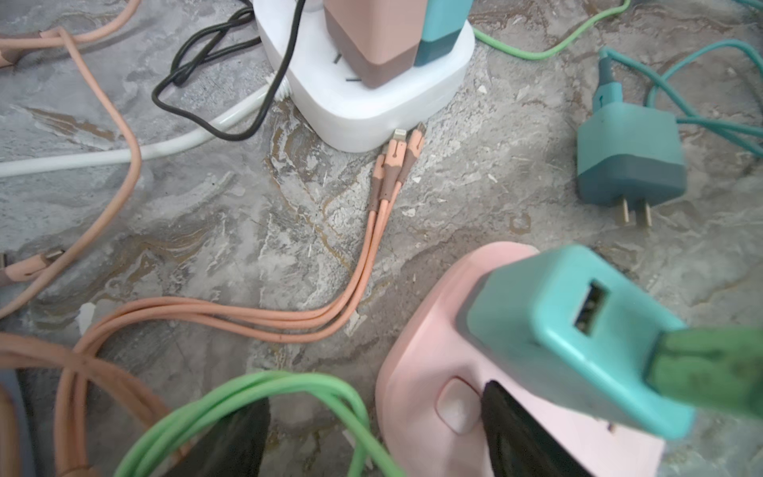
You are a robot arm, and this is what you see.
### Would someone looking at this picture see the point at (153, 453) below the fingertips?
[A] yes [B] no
[A] yes

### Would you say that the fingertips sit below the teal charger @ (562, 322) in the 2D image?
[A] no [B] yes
[B] yes

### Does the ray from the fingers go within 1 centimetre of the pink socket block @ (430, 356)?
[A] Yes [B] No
[B] No

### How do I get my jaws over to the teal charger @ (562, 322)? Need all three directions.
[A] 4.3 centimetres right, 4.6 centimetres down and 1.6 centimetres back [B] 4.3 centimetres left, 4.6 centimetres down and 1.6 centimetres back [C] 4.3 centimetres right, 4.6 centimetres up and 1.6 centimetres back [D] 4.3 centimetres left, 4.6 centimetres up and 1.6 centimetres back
[C] 4.3 centimetres right, 4.6 centimetres up and 1.6 centimetres back

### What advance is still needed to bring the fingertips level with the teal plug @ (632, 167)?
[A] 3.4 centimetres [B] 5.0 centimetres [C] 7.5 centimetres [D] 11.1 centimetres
[C] 7.5 centimetres

